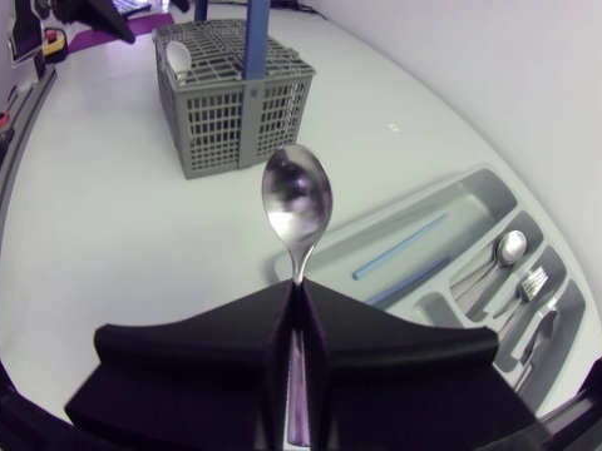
- Not the pixel distance, the real one: how far is the polished metal spoon located at column 296, row 202 from pixel column 251, row 224, in centimeters? A rough figure will do. Return JSON.
- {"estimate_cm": 19}
- The polished metal spoon located at column 296, row 202 is how far from the camera, in centimeters? A rough figure will do. Return JSON.
- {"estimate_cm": 10}
- Which is nearer in depth, the metal fork located at column 532, row 282 or pixel column 449, row 321? Return JSON.
- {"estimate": "pixel column 449, row 321"}
- What's the depth of pixel column 398, row 198 in this frame, in centimeters? A rough figure will do. Return JSON.
- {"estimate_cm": 35}
